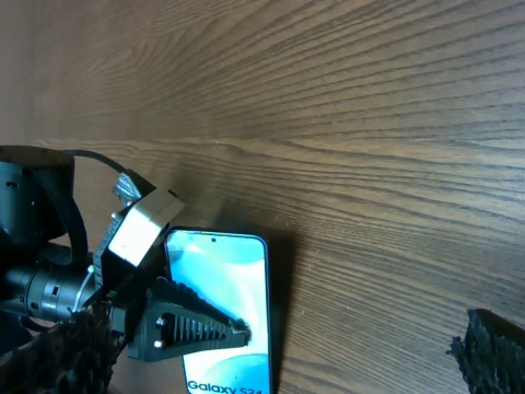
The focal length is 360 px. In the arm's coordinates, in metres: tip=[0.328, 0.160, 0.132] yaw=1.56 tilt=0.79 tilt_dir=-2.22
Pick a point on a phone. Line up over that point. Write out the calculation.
Phone: pixel (217, 261)
Where the gripper would land: (450, 258)
Gap right in the image ≈ -0.144 m
Gap up in the image ≈ -0.012 m
Image right, in the arm's axes = (cos(yaw), sin(yaw)) = (cos(1.56), sin(1.56)) = (0.011, 1.000)
Image up, in the arm's axes = (-sin(yaw), cos(yaw)) = (-1.000, 0.011)
Move = gap right × image right + gap up × image up = -0.144 × (0.011, 1.000) + (-0.012) × (-1.000, 0.011) = (0.010, -0.144) m
Target = tip + move = (0.328, 0.160) + (0.010, -0.144) = (0.338, 0.016) m
Length of the move = √(0.010² + (-0.144)²) = 0.144 m
Lined up to begin with (within 0.02 m)? 0.144 ≥ 0.02, so no
